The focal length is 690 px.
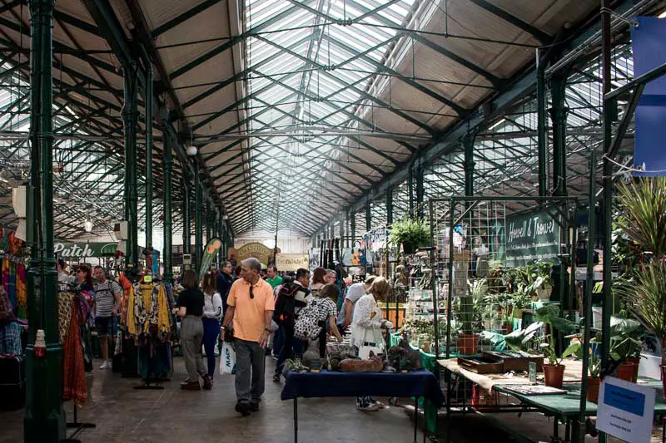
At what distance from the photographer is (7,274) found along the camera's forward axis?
8.35m

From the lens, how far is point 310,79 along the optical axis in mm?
18453

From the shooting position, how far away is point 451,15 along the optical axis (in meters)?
12.0

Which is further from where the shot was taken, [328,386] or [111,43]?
[111,43]

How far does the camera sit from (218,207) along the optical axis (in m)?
38.4

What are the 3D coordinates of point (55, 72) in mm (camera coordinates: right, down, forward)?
(-6024, -3233, 14961)

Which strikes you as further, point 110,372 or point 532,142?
point 532,142

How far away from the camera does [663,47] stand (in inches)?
148

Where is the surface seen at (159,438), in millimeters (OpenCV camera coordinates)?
(-1601, 2004, 6359)

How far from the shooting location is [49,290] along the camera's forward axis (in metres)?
6.05

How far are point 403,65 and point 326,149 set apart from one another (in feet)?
36.9

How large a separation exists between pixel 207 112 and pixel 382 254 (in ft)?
22.1

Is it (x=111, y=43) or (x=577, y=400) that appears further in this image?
(x=111, y=43)

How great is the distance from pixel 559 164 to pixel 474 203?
18.1 ft

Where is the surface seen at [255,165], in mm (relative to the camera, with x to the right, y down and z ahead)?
(-3221, -2333, 28844)

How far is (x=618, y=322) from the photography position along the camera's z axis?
473cm

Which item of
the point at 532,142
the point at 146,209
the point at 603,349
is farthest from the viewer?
the point at 532,142

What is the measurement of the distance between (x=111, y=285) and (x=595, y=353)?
823cm

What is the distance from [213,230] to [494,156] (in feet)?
54.0

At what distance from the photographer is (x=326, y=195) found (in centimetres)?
3669

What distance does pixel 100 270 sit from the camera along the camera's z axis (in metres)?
11.1

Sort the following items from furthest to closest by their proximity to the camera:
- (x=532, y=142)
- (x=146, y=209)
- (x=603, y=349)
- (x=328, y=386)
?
(x=532, y=142)
(x=146, y=209)
(x=328, y=386)
(x=603, y=349)

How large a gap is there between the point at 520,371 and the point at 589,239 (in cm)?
219
